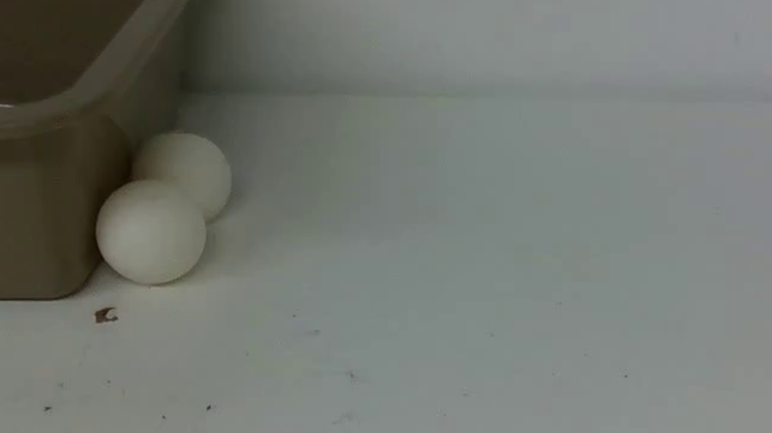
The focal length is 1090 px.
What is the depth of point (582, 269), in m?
0.45
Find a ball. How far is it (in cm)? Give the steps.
Position in the image: (153, 233)
Edges: (108, 197), (191, 268)
Apparent size = sqrt((191 - 108)^2 + (268 - 197)^2) = 109 px
True size: about 4.0 cm
Depth = focal length * true size / apparent size = 1090 * 4.0 / 109 = 40.0 cm
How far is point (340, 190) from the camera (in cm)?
49.7
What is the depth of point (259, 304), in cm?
42.3
